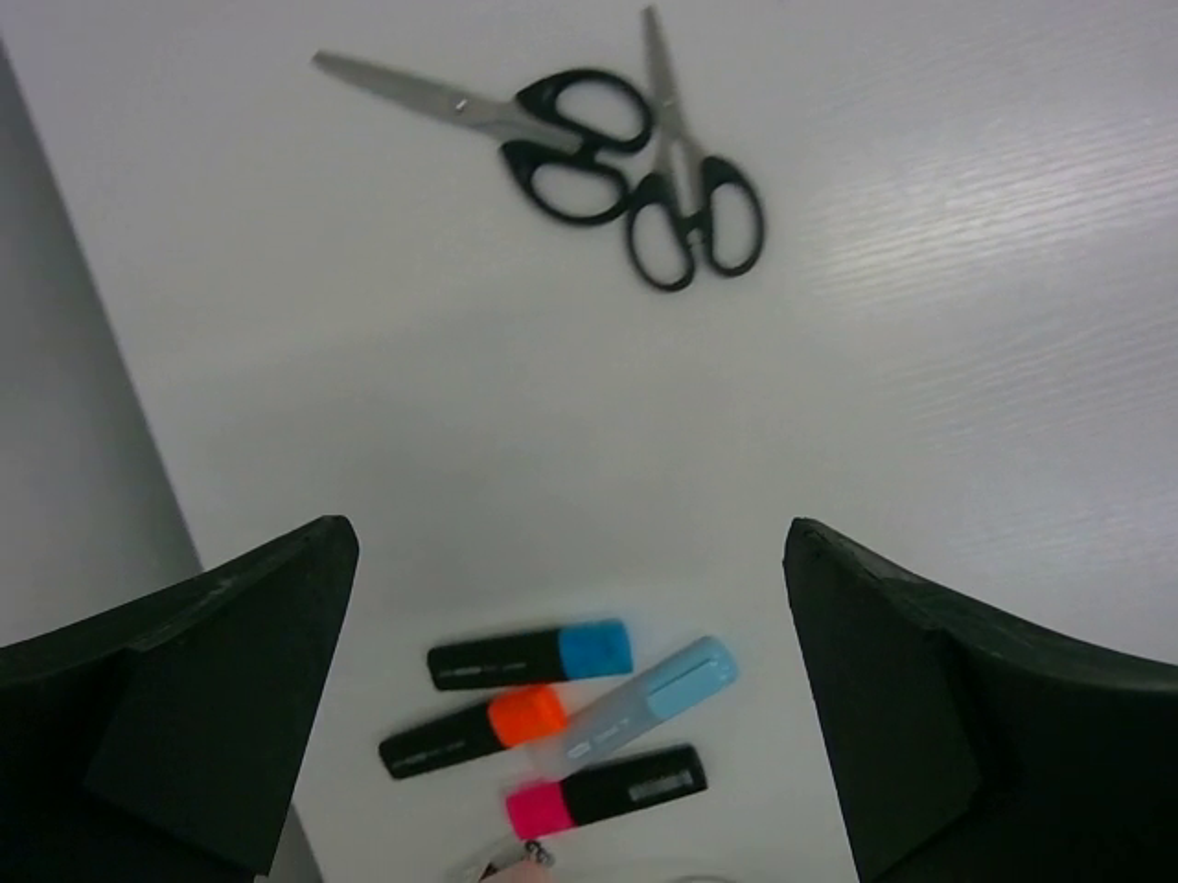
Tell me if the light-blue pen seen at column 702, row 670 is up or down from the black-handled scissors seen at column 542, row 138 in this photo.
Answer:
down
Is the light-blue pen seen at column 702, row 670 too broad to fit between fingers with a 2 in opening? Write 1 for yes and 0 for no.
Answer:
0
